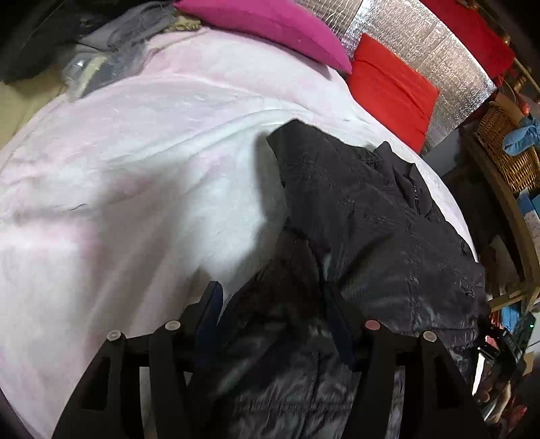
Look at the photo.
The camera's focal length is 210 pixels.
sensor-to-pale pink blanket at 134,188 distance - 14.3 centimetres.
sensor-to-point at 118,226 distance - 12.5 centimetres.
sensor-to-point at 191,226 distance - 14.7 centimetres.
